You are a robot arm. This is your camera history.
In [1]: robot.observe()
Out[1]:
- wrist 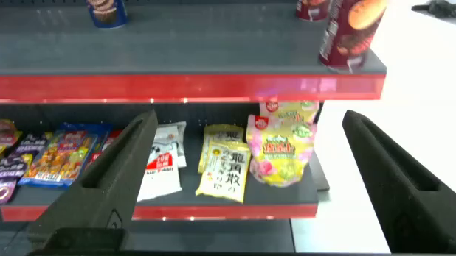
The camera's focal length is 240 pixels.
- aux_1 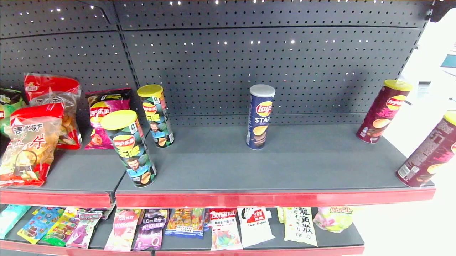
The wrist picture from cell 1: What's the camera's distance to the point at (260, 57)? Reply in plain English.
37.3 cm from the camera.
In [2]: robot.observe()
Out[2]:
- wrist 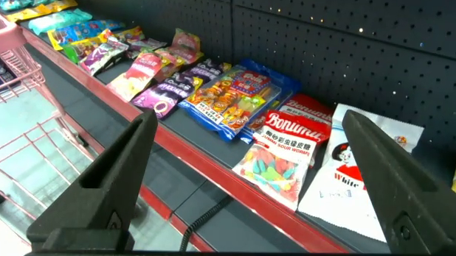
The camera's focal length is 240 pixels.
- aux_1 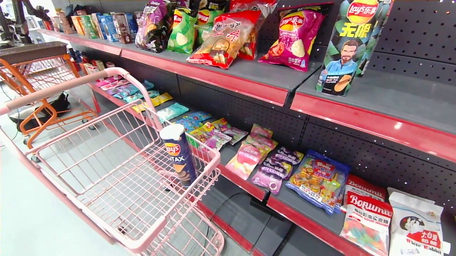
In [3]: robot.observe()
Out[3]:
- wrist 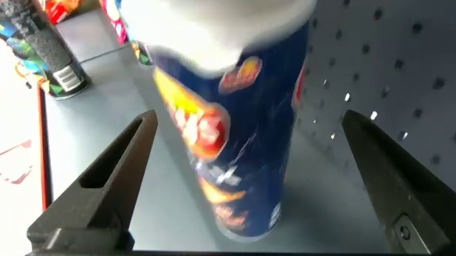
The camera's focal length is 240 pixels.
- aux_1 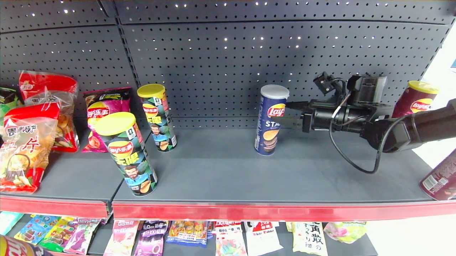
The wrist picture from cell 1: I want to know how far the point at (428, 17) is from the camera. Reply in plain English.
235.2 cm from the camera.
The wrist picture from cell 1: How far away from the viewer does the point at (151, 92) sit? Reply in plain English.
It's about 35.0 cm away.
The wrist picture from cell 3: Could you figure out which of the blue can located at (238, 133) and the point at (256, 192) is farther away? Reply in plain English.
The point at (256, 192) is the more distant one.
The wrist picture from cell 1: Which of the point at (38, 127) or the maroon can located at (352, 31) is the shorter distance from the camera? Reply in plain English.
The maroon can located at (352, 31).
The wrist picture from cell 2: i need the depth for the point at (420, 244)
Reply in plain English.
About 7.3 cm.
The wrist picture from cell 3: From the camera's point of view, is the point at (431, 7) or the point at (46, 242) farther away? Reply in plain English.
The point at (431, 7) is the more distant one.
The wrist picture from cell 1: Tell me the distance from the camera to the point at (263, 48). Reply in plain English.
Estimated at 39.5 cm.
